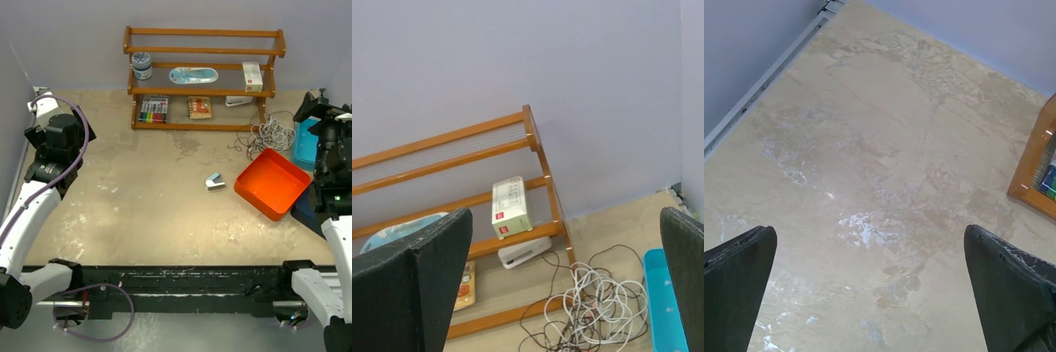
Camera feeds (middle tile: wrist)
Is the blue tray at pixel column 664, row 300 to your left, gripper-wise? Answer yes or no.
no
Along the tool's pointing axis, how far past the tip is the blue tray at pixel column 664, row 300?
90 mm
